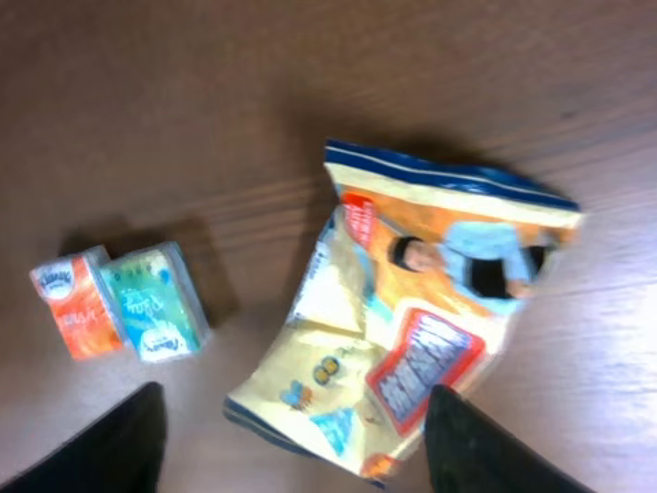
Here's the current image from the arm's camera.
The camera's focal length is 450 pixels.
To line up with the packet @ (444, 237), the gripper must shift right.
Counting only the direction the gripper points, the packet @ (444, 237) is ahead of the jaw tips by 4.7 inches.
